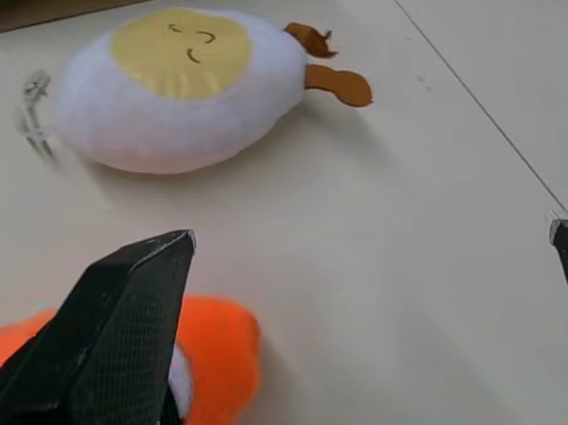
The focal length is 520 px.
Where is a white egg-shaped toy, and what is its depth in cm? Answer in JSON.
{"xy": [180, 88], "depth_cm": 19.2}
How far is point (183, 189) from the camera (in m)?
0.213
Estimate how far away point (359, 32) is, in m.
0.285
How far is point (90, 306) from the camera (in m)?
0.067
